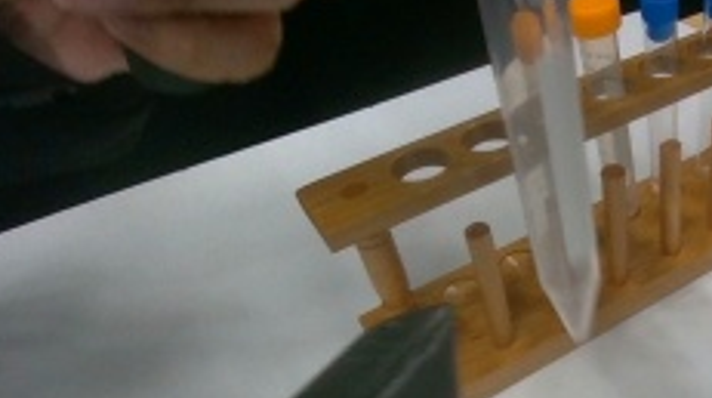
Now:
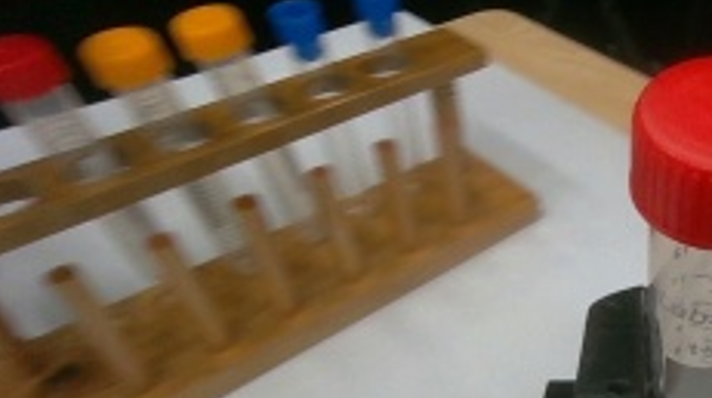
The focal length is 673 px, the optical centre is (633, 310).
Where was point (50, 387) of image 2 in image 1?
hidden
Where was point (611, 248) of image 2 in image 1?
out of view
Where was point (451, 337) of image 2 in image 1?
out of view
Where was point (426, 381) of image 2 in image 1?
out of view
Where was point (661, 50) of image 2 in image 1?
out of view
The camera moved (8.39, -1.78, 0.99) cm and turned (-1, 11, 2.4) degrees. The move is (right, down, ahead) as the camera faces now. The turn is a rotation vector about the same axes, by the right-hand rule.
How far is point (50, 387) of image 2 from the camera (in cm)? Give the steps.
Same point in image 1: hidden, so can't triangulate
Estimated depth ~ 25.7 cm
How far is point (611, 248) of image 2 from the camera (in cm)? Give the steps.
Same point in image 1: out of view, so can't triangulate
Estimated depth ~ 35.5 cm
